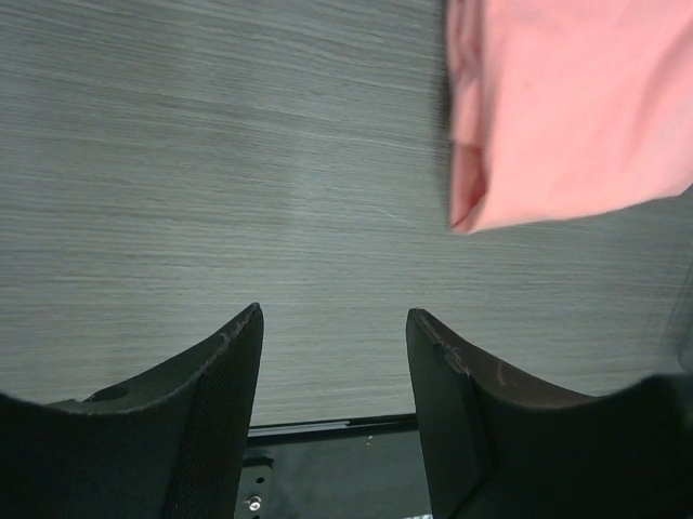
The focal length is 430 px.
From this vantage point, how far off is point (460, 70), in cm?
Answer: 28.1 centimeters
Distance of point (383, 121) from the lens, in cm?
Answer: 28.0 centimeters
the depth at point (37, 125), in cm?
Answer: 22.2 centimeters
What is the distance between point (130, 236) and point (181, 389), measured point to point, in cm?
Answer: 21.0 centimeters
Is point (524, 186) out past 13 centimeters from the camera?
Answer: Yes
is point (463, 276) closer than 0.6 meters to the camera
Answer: Yes
